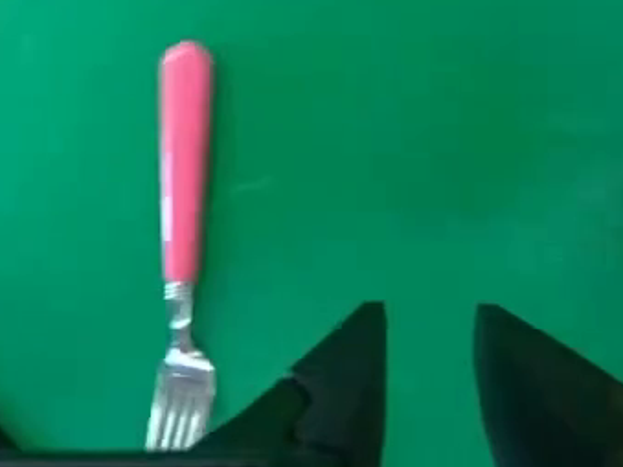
The forward offset of the pink-handled fork at pixel 181,238 from the gripper's fingertips along the gripper's axis is 15 cm.
The side offset from the fingertips to the pink-handled fork at pixel 181,238 works out to 10 cm left.
